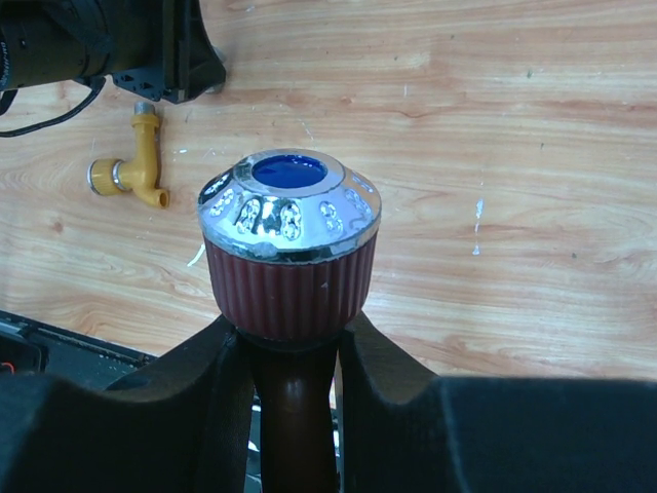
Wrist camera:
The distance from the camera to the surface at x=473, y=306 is 33.5 centimeters.
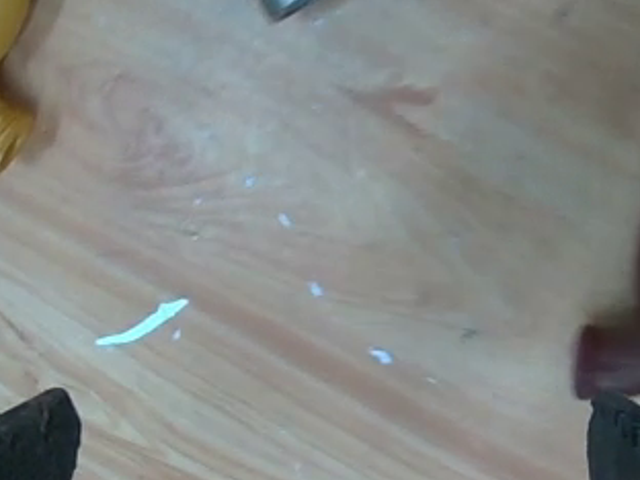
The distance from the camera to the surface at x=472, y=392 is 24.5 centimeters.
